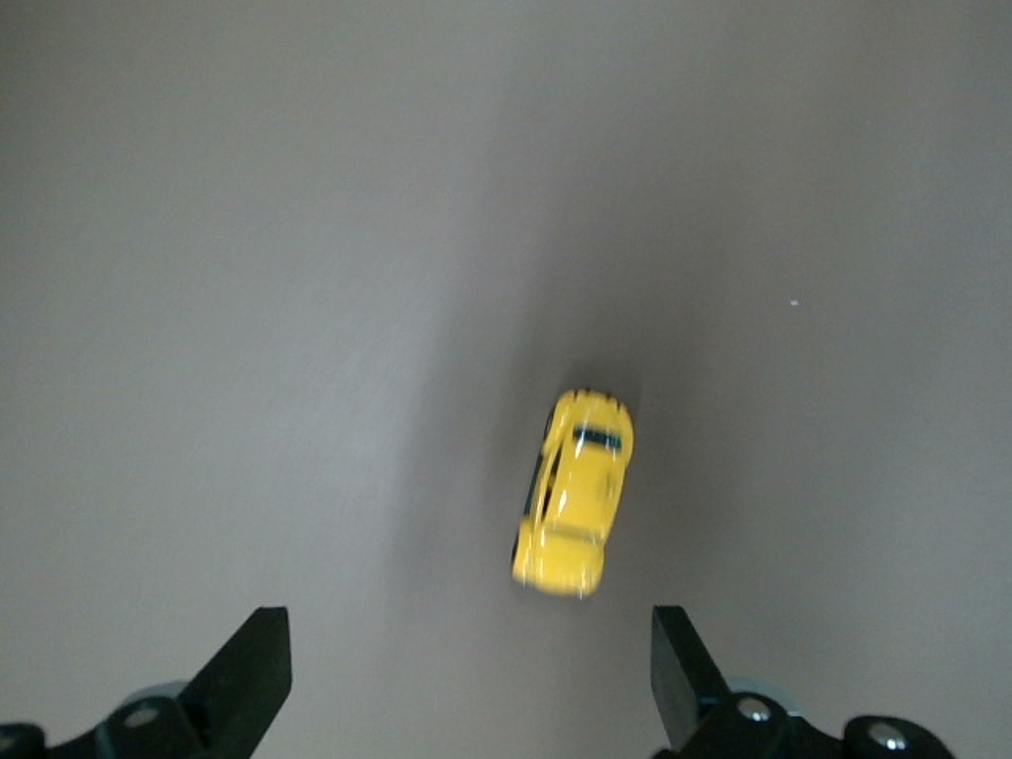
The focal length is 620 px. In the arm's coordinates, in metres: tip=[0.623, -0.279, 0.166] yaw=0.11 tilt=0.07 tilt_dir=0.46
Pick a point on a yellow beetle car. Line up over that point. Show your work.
Yellow beetle car: at (585, 457)
Going straight down, the gripper lands at: (470, 488)
Error right in the picture ≈ 0.054 m
Error up in the picture ≈ 0.020 m
Picture right, in the arm's axes = (cos(yaw), sin(yaw)) = (cos(0.11), sin(0.11)) = (0.994, 0.110)
Picture up, in the arm's axes = (-sin(yaw), cos(yaw)) = (-0.110, 0.994)
Move = error right × picture right + error up × picture up = 0.054 × (0.994, 0.110) + 0.020 × (-0.110, 0.994) = (0.051, 0.026) m
Target = tip + move = (0.623, -0.279) + (0.051, 0.026) = (0.674, -0.253) m
Length of the move = √(0.051² + 0.026²) = 0.057 m
Lined up before moving (within 0.02 m)? 0.057 ≥ 0.02, so no
